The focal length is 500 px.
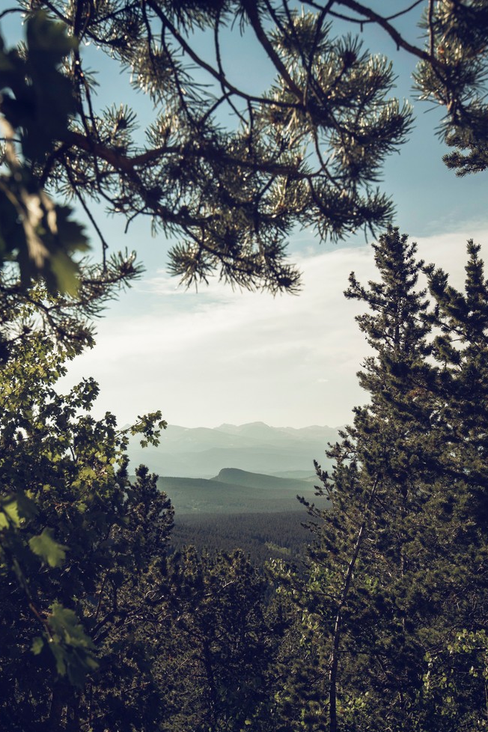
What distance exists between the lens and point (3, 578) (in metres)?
8.38

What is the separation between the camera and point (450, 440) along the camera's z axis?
55.0 feet

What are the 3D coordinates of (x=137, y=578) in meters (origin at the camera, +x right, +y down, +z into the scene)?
(-2.98, 5.94, 13.85)

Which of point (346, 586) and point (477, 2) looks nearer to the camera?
point (477, 2)

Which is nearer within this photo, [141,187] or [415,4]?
[415,4]

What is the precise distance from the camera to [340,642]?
1962cm

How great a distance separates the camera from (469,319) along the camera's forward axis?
17.0 m

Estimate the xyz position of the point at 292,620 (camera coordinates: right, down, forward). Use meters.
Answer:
(2.03, 10.79, 21.18)

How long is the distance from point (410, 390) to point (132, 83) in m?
14.6

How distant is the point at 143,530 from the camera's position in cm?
1563

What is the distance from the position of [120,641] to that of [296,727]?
12889 mm

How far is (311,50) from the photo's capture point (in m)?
3.62

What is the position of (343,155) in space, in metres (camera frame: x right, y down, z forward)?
(0.83, -1.76, 4.30)

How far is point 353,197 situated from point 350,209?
98mm

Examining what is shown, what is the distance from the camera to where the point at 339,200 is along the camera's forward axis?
4461 mm

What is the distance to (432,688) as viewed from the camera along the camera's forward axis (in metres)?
18.0

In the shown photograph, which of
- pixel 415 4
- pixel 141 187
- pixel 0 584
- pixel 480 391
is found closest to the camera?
pixel 415 4

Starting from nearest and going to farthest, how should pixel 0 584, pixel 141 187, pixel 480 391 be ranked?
1. pixel 141 187
2. pixel 0 584
3. pixel 480 391

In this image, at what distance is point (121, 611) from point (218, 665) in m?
7.94

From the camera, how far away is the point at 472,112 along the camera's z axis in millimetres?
4118

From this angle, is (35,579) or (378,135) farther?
(35,579)

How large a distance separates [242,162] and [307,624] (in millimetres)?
20556

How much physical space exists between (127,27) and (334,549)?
68.0 ft
